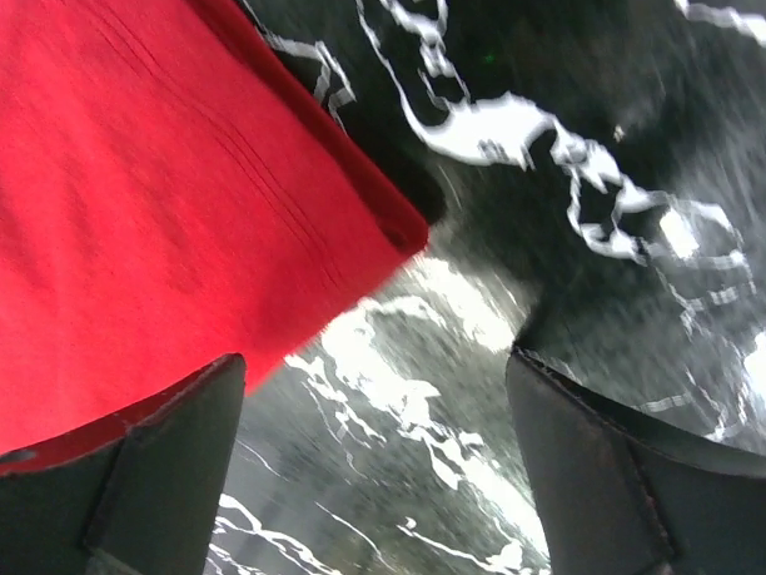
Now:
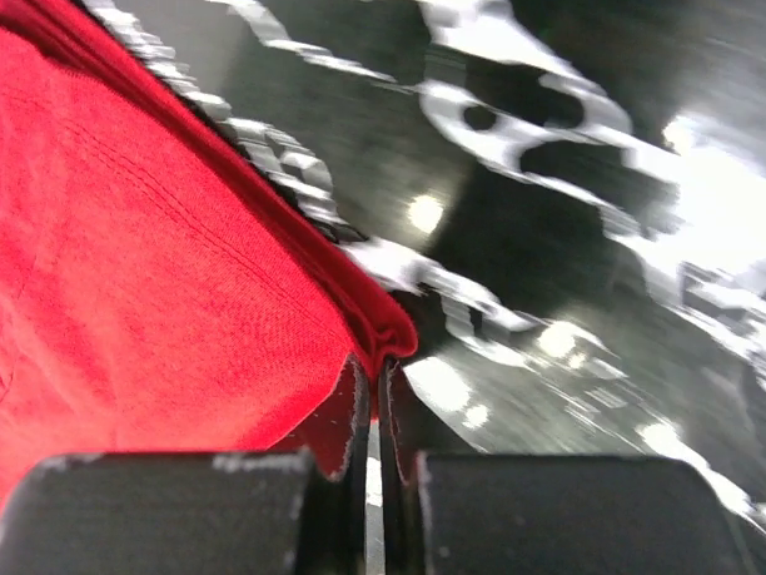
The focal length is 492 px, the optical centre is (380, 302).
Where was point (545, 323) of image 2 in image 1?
[675, 203]
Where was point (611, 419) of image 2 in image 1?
[721, 320]
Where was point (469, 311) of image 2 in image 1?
[588, 189]
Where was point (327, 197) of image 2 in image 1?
[444, 38]
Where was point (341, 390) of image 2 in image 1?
on the gripper
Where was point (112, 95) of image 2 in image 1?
out of view
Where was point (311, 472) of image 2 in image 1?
on the gripper
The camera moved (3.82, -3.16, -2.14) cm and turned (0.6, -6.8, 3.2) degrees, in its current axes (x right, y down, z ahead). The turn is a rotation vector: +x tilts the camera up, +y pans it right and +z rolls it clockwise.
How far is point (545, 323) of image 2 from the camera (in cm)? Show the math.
Match in image 1: (675, 203)
Lens distortion: small
Corrected for the turn = (675, 203) rotated by (-0.6, 6.8, -3.2) degrees = (753, 181)
Parallax in x = 753 - 545 = 208 px
Pixels from centre = 753 - 380 = 373 px
Depth = (focal length · move right - pixels from centre · move ahead) / parallax = (492 · 3.82 - 373 · (-2.14)) / 208 = (1879.44 - (-798.22)) / 208 = 2677.66 / 208 = 12.9 cm
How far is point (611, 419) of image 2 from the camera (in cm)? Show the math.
Match in image 1: (721, 320)
Lens distortion: small
Corrected for the turn = (721, 320) rotated by (-0.6, 6.8, -3.2) degrees = (816, 305)
Parallax in x = 816 - 611 = 205 px
Pixels from centre = 816 - 380 = 436 px
Depth = (focal length · move right - pixels from centre · move ahead) / parallax = (492 · 3.82 - 436 · (-2.14)) / 205 = (1879.44 - (-933.04)) / 205 = 2812.48 / 205 = 13.7 cm
